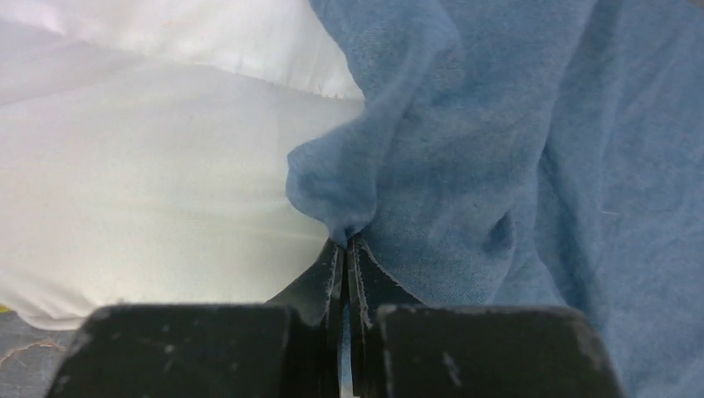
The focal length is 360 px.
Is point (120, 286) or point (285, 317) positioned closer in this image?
point (285, 317)

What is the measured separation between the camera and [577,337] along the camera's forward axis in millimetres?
32

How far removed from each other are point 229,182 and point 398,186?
105 mm

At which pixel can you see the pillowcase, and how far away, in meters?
[498,150], 0.173 meters

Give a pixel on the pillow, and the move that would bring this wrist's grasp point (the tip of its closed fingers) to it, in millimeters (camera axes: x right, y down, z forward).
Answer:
(150, 182), offset (-118, -27, 65)

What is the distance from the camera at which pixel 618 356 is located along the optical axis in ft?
0.99

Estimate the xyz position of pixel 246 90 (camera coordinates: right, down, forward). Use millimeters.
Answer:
(-62, -66, 217)

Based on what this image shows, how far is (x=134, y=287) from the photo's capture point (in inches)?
8.69

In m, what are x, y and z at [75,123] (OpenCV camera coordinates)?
(-0.161, -0.045, 0.208)

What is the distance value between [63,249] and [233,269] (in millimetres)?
107

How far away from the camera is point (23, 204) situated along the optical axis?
8.27 inches

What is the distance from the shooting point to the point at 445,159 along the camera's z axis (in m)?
0.17

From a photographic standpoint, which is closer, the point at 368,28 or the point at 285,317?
the point at 285,317

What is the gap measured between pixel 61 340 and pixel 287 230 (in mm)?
195

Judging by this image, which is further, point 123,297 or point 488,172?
point 123,297

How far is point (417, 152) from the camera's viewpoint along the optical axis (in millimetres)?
167

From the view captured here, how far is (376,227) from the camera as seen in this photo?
0.548 ft

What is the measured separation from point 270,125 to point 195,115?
4.5 centimetres

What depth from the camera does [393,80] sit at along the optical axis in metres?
0.17
